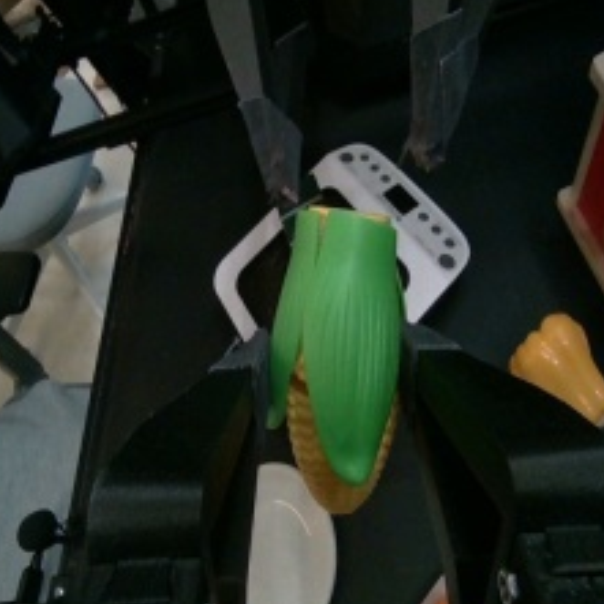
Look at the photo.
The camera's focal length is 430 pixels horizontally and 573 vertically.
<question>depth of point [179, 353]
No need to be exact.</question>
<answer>approximately 41 centimeters</answer>
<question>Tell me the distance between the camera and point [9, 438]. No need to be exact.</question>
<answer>approximately 57 centimeters</answer>
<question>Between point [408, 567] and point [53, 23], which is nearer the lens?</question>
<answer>point [408, 567]</answer>
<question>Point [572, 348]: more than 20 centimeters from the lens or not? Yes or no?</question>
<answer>yes</answer>
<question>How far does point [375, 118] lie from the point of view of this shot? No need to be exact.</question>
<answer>approximately 46 centimeters</answer>
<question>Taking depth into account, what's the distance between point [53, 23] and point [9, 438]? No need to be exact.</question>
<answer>approximately 47 centimeters</answer>
